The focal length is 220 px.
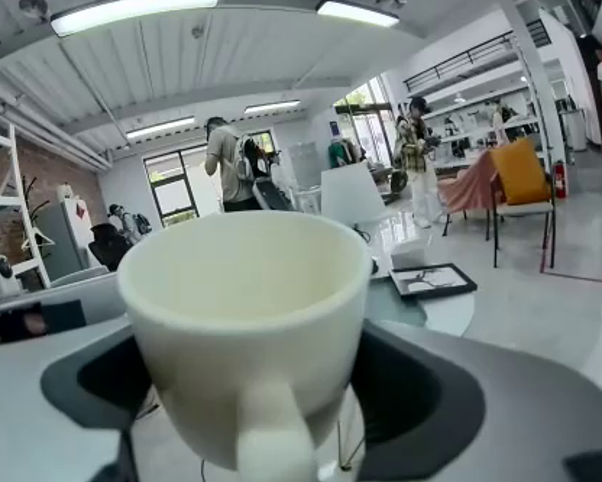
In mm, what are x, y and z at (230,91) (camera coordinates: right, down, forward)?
(-1062, -2467, 2975)

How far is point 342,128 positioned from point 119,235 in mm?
5374

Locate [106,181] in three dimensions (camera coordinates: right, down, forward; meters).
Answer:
(-4.174, -1.218, 3.425)

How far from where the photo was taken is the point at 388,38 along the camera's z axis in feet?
8.86

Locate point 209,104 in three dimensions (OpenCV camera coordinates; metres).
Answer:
(-1.606, -2.521, 3.306)

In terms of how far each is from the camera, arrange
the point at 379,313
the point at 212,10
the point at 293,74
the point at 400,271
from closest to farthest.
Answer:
the point at 379,313 → the point at 400,271 → the point at 212,10 → the point at 293,74

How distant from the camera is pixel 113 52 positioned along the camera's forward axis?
1.18 metres

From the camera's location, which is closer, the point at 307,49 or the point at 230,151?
the point at 230,151

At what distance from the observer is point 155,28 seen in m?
1.19

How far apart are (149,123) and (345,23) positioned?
3.68m

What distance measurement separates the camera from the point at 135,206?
3.85 meters

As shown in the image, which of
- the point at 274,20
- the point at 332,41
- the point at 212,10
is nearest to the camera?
the point at 212,10

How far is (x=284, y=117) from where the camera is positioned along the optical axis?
489.0cm

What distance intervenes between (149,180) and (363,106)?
5.76 m

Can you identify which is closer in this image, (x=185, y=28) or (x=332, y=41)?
(x=185, y=28)

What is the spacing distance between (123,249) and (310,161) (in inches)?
185.68

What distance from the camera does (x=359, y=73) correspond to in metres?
3.92

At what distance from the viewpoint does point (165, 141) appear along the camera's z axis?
3.87 m

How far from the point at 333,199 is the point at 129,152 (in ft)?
16.55

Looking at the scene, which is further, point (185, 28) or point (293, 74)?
point (293, 74)

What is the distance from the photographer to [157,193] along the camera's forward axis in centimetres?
402.0

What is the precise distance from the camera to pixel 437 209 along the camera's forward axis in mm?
2629

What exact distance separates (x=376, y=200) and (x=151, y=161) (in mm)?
4937
